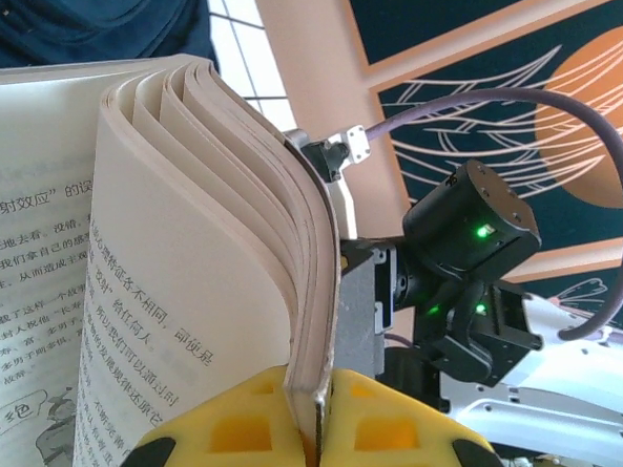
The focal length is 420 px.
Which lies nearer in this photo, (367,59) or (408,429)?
(408,429)

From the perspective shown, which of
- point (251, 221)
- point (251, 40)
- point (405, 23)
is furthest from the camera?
point (405, 23)

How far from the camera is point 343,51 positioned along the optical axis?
25.61 inches

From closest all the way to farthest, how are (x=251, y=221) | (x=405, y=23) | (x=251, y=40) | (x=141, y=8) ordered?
(x=251, y=221), (x=141, y=8), (x=251, y=40), (x=405, y=23)

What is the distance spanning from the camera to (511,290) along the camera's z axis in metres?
0.32

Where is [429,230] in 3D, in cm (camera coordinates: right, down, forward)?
(7.5, -0.2, 26.8)

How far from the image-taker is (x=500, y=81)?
0.59 metres

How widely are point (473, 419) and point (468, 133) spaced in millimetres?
418

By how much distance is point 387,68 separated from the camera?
0.64m

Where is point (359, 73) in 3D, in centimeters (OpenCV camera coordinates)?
(7.5, -24.8, 65.2)

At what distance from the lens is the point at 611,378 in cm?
30.5

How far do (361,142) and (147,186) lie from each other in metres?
0.16

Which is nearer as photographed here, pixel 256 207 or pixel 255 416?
pixel 255 416

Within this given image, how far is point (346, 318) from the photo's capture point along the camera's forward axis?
0.582 feet

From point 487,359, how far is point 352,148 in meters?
0.18

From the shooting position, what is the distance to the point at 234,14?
53.0cm

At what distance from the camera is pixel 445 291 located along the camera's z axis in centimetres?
29.2

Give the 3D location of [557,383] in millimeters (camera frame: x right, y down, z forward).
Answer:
(187, 114, 315)

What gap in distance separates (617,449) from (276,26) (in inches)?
25.72

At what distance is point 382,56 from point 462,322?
48.0cm

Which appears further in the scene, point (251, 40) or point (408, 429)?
point (251, 40)

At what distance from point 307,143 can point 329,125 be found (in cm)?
47.4

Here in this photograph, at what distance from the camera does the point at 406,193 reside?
0.68m
